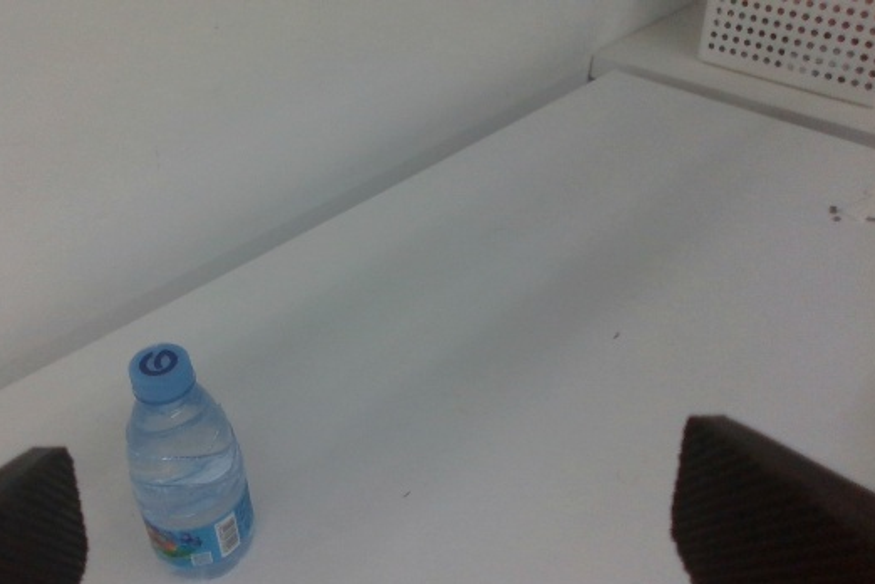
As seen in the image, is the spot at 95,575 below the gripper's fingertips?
Yes.
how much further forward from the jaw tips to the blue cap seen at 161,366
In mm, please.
252 mm.
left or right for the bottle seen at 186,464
Left.
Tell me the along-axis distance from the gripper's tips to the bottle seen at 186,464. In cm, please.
24.7 cm.
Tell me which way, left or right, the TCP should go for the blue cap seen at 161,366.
Left.
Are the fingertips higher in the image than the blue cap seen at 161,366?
No.
